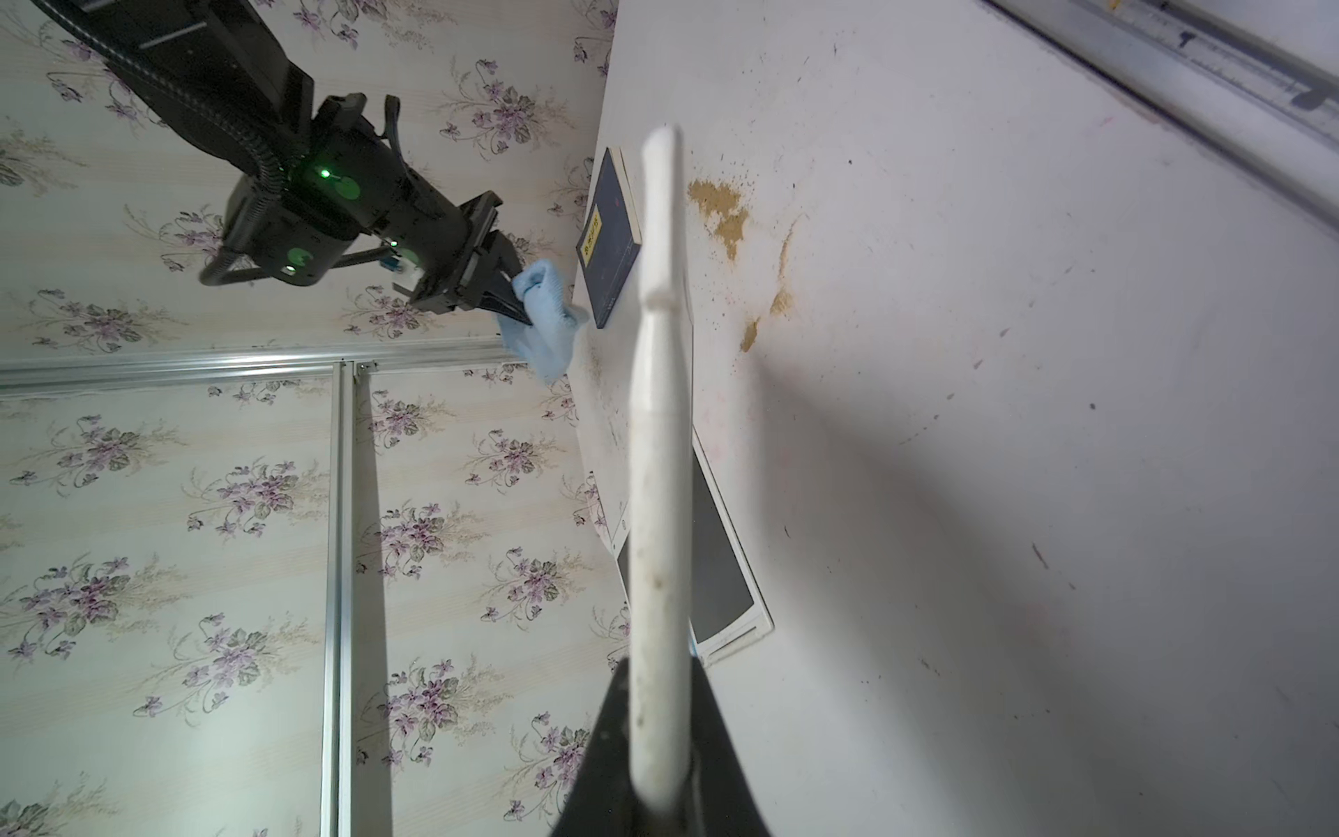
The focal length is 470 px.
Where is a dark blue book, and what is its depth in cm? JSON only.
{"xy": [609, 238], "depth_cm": 59.3}
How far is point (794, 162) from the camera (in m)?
0.29
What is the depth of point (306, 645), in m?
0.63
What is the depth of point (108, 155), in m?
0.55
